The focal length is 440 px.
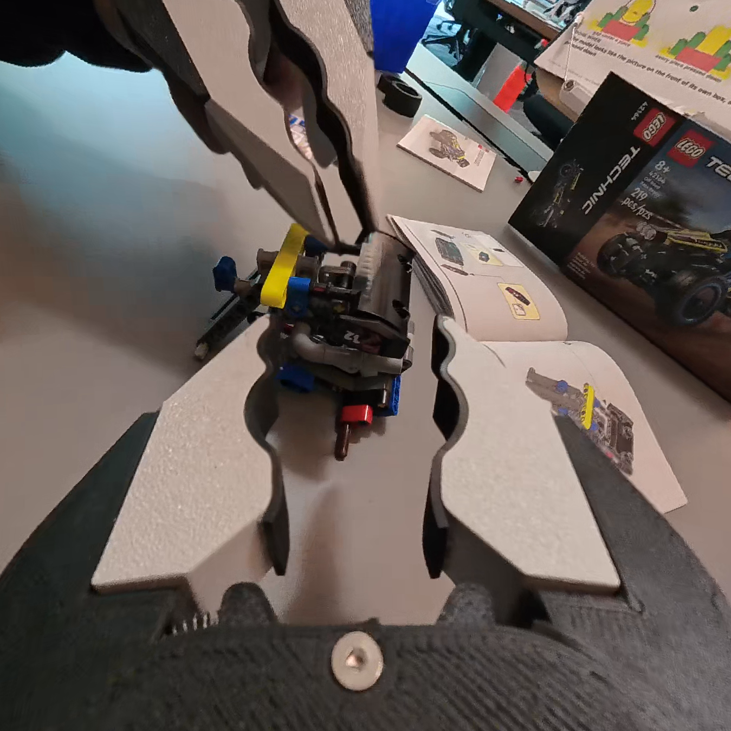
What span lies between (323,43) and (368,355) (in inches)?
4.65

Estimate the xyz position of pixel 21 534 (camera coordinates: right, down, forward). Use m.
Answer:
(-0.108, 0.053, 0.135)

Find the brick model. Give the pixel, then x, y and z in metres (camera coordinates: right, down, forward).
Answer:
[343,321], at (-0.009, -0.016, 0.160)

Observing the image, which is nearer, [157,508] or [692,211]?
[157,508]

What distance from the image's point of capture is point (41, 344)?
6.90 inches

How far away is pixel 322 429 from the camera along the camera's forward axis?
201 mm

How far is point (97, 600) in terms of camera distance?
0.193 feet

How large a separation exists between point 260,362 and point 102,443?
0.316ft

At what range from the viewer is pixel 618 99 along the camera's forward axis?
336 millimetres

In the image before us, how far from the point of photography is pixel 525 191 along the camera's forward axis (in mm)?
522

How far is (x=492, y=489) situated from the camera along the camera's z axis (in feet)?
0.25

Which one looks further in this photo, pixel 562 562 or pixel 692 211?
pixel 692 211

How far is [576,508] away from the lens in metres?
0.07

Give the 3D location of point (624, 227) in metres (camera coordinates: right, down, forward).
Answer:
(0.212, -0.114, 0.363)

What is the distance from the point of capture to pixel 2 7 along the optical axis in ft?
0.69

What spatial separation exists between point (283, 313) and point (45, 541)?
0.12 metres

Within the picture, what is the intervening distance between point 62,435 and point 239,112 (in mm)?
132

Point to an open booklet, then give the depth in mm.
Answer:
[484,287], 309 mm
